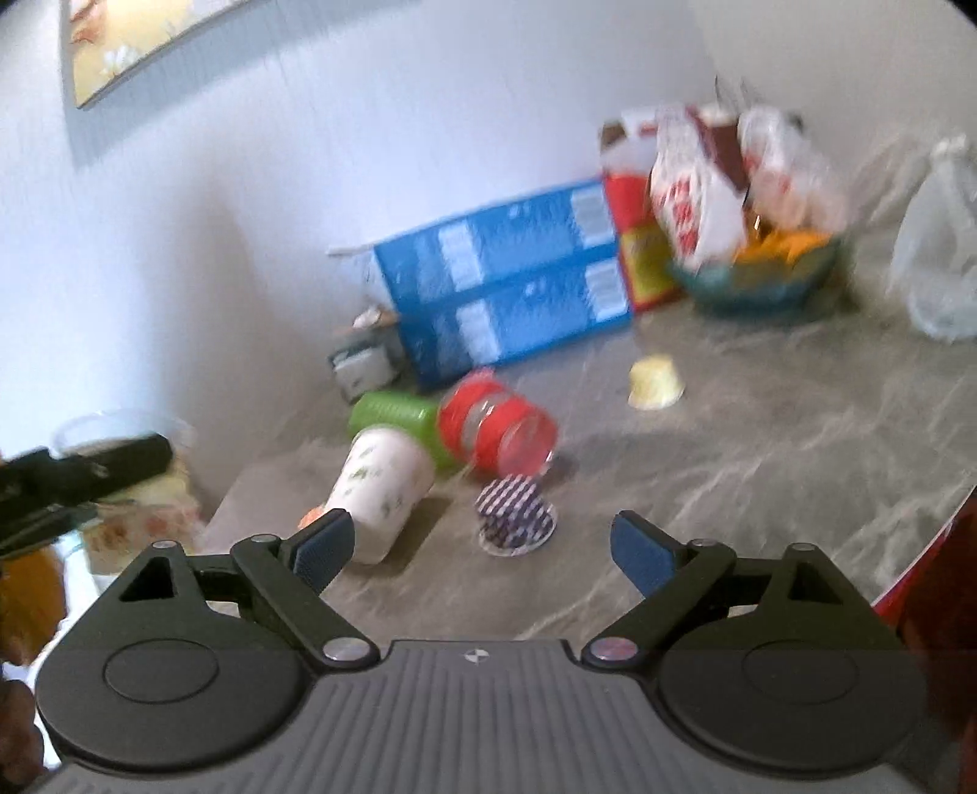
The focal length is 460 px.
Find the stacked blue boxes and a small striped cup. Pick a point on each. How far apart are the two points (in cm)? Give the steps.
Stacked blue boxes: pixel (507, 287), depth ≈ 55.4 cm
Small striped cup: pixel (513, 510), depth ≈ 25.3 cm
Difference in the image plane ≈ 20.9 cm
Depth difference = 55.4 - 25.3 = 30.1 cm
Total distance = √(difference in the image plane² + depth difference²) = √(20.9² + 30.1²) = 36.6 cm
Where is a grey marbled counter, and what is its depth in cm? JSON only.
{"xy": [764, 465], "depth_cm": 24.2}
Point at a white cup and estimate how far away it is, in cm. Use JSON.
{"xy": [379, 489], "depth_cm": 28.6}
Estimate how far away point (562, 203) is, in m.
0.528
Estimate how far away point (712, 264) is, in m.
0.438
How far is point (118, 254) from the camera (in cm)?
64.1
